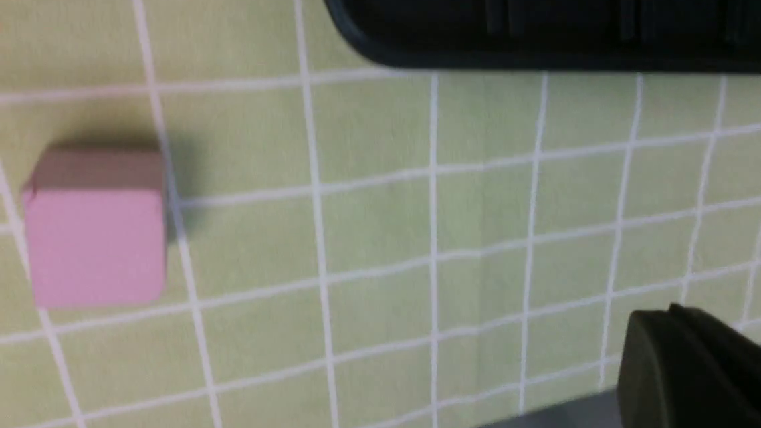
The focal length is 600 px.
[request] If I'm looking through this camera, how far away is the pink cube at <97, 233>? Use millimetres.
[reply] Somewhere near 184 mm.
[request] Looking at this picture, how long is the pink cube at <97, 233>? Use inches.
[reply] I'd guess 2.1 in.
